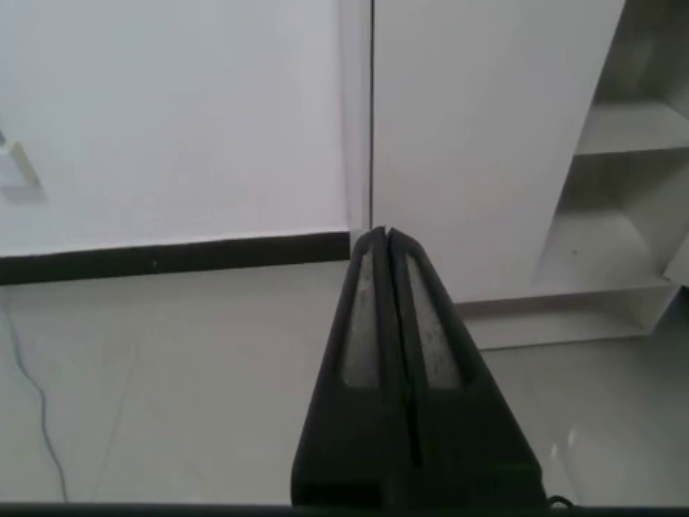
camera depth of the point at <668, 119> - 28 inches
line length the point at <672, 38> to the point at <167, 236> - 38 inches
viewer distance to the point at <439, 108> - 21 inches
